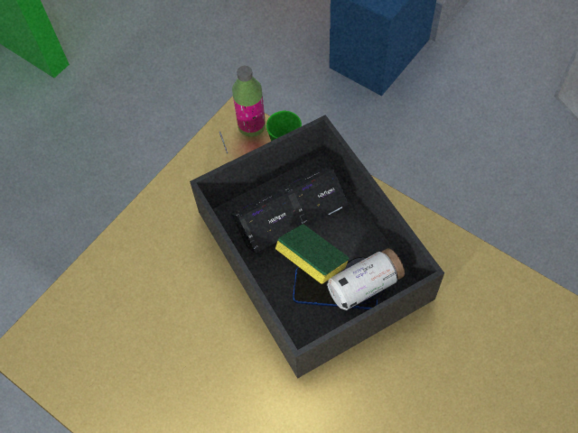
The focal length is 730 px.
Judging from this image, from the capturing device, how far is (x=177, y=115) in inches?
108.99

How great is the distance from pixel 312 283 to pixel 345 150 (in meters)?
0.264

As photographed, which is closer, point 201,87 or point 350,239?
point 350,239

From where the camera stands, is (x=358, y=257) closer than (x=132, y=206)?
Yes

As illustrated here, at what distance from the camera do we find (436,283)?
1.303m

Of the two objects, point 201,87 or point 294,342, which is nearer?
point 294,342

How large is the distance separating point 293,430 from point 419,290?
32.7cm

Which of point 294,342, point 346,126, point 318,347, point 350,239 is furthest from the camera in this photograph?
point 346,126

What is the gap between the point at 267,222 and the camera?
1381mm

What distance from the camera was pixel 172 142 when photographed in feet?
8.887

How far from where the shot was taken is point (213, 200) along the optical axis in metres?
1.467

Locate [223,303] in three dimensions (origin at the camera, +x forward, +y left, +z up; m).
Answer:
(1.393, 0.124, -0.165)

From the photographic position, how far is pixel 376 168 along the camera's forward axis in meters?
2.621

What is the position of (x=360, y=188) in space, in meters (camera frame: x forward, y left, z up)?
(1.439, -0.141, 0.054)

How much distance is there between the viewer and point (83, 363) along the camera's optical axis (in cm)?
134.6

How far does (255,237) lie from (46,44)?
174.3cm

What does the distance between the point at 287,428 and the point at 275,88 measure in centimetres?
176.2

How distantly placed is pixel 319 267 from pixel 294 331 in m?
0.155

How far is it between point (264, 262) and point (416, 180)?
50.48 inches

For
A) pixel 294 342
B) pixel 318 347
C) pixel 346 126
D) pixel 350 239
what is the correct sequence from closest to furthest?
pixel 318 347 → pixel 294 342 → pixel 350 239 → pixel 346 126

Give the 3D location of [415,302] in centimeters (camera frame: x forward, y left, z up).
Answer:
(132.9, -23.0, -15.6)

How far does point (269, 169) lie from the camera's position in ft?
4.868

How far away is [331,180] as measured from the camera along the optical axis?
55.48 inches
